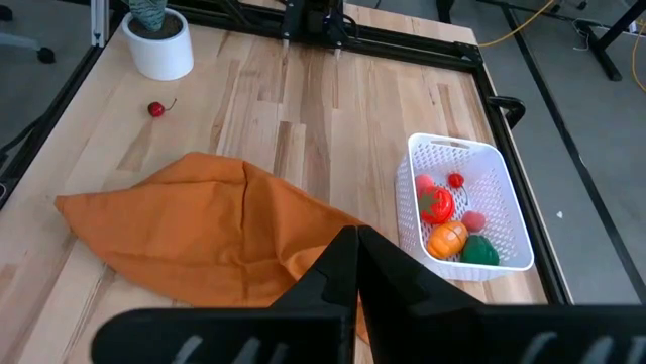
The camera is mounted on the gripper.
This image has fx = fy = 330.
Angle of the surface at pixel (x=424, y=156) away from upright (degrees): 6
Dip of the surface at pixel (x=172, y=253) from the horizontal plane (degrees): 15
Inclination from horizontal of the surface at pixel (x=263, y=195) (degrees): 31
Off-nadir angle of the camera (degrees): 34
